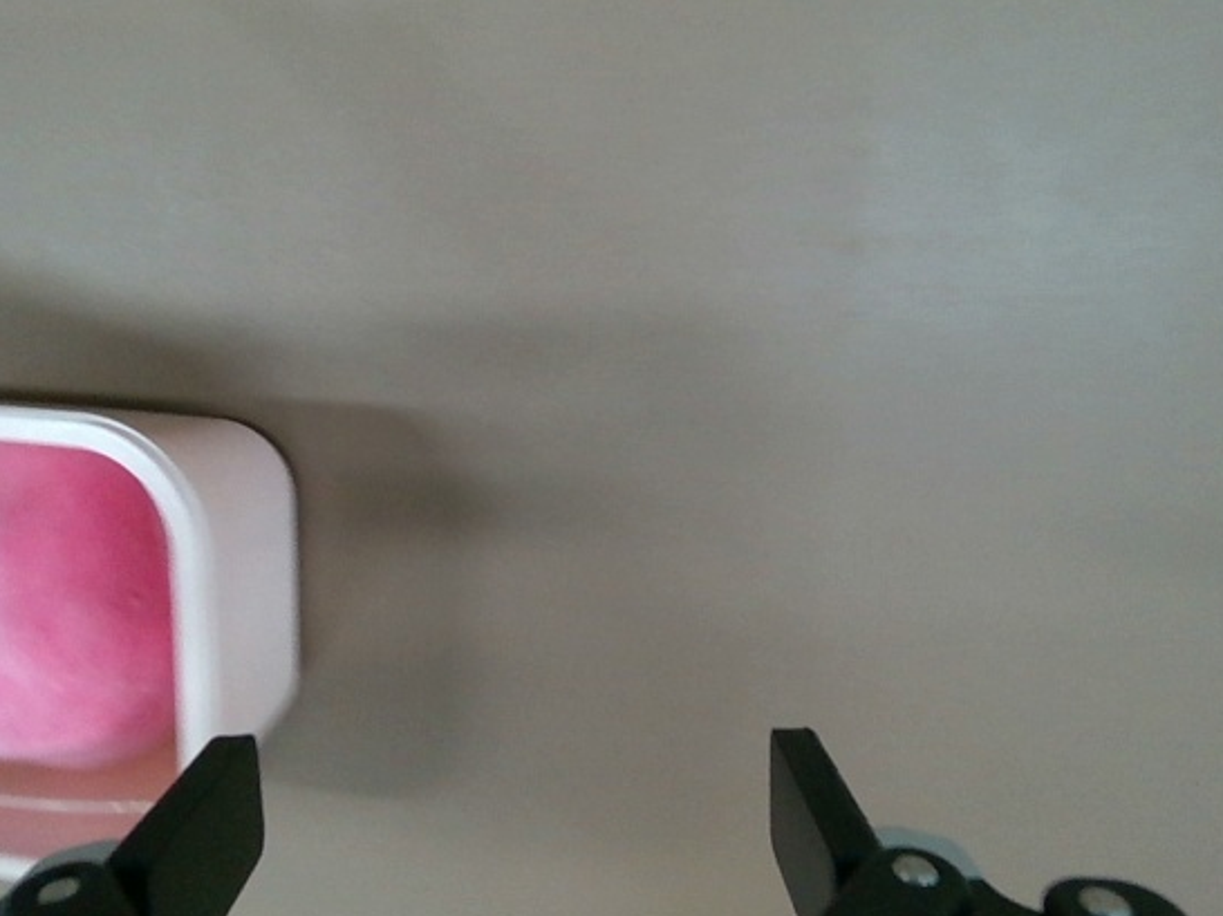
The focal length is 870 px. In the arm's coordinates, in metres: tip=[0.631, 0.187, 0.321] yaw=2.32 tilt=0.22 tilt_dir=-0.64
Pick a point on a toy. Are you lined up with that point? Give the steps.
Toy: pixel (14, 605)
Where the gripper would land: (672, 450)
Offset right in the image: about -0.315 m
Offset up in the image: about -0.064 m
Image right, in the arm's axes = (cos(yaw), sin(yaw)) = (cos(2.32), sin(2.32)) = (-0.681, 0.732)
Image up, in the arm's axes = (-sin(yaw), cos(yaw)) = (-0.732, -0.681)
Move = offset right * image right + offset up * image up = -0.315 * (-0.681, 0.732) + (-0.064) * (-0.732, -0.681) = (0.261, -0.187) m
Goal = tip + move = (0.631, 0.187) + (0.261, -0.187) = (0.892, 0.000) m
Length of the move = sqrt(0.261^2 + (-0.187)^2) = 0.321 m
Lined up (within 0.02 m)? 0.321 >= 0.02, so no
